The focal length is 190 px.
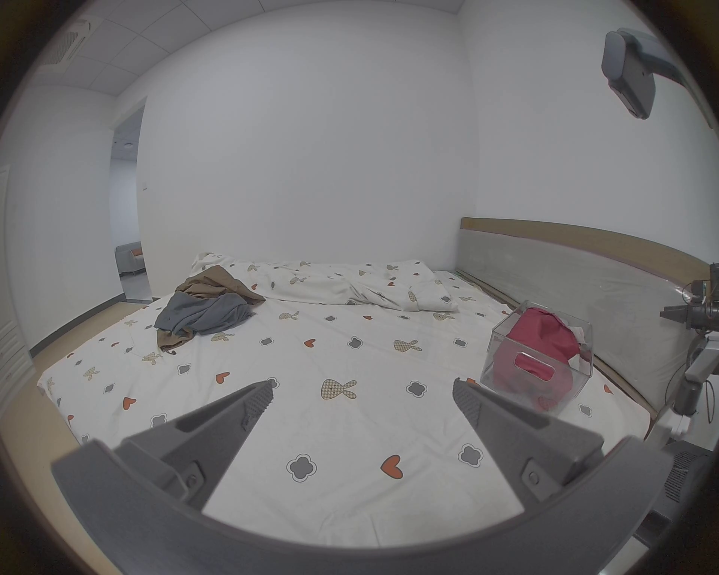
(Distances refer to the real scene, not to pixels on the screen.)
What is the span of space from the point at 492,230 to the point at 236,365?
53.81 inches

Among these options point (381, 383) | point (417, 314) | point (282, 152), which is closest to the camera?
point (381, 383)

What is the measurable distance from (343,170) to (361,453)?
140.0cm

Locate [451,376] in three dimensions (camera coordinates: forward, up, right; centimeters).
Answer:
(43.9, -22.1, 23.0)

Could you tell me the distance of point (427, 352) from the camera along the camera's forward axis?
54.1 centimetres

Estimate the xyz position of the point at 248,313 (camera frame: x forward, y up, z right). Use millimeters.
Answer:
(737, -104, -461)

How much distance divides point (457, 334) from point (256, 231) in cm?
141.2

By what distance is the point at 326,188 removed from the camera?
3.965 ft

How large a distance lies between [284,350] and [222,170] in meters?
1.462

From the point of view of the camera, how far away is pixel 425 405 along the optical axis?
36.3 cm

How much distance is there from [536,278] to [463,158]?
3.496ft

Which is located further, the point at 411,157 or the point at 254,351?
the point at 411,157

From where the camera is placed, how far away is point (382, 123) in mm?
1059

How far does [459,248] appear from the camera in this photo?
1362 mm

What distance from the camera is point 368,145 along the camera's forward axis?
1116 millimetres

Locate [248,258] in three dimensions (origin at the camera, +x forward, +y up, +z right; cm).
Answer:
(136.1, 23.1, -85.6)

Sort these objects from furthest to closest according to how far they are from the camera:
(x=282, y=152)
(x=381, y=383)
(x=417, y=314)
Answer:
(x=282, y=152) > (x=417, y=314) > (x=381, y=383)

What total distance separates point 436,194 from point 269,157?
1.213m

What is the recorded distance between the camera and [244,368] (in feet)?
1.493

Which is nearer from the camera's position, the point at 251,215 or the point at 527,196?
the point at 527,196

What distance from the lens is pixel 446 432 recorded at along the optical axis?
296mm

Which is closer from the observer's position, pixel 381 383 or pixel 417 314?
pixel 381 383

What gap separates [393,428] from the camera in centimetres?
31.6
